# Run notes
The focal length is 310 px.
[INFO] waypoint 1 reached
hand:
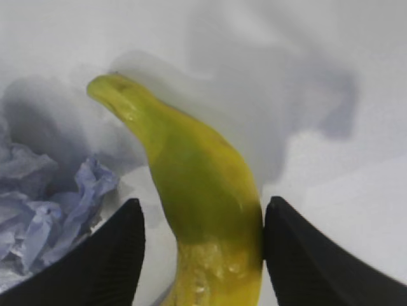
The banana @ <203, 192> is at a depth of 10.3 centimeters.
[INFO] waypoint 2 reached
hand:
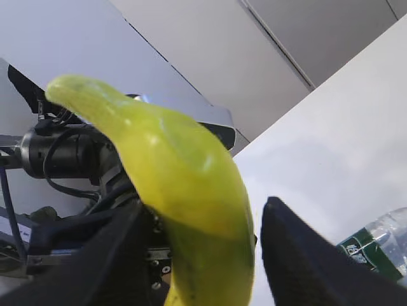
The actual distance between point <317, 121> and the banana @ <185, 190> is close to 59.2 centimeters.
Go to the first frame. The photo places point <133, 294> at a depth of 10.4 centimeters.
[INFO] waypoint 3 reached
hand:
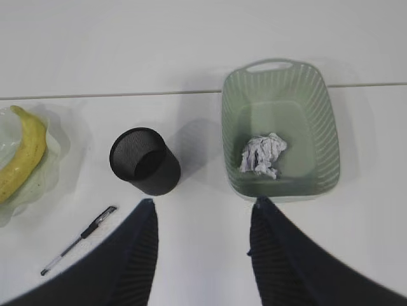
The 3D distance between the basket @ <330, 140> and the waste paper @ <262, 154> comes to 9.9 centimeters.
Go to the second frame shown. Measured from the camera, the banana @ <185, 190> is 10.4 centimeters away.
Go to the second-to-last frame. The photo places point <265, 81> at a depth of 120.3 centimeters.
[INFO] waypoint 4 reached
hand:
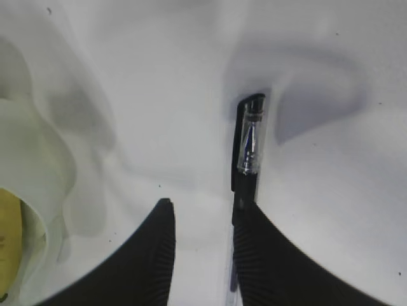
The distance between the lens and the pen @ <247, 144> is 14.8 centimeters.
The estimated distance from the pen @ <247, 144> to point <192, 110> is 3.4 centimeters.
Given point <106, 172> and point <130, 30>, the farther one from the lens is point <106, 172>.
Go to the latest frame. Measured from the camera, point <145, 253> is 8.0 centimeters away.
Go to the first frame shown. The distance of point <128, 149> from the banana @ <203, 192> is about 4.4 centimeters.
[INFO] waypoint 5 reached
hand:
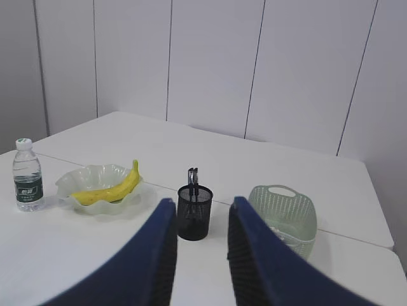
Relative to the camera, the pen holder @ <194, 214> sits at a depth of 70.4 centimeters.
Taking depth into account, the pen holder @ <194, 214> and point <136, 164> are 25.4 centimeters apart.
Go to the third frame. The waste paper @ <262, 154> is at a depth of 47.8 centimeters.
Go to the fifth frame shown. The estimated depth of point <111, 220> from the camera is 77.4 centimeters.
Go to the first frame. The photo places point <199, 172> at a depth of 10.3 centimeters.
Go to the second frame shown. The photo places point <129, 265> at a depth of 9.4 centimeters.
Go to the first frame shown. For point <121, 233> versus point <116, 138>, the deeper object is point <116, 138>.
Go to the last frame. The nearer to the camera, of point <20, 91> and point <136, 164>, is point <136, 164>.
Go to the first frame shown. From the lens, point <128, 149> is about 13.1 centimeters away.
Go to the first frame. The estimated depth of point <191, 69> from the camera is 11.7 centimeters.
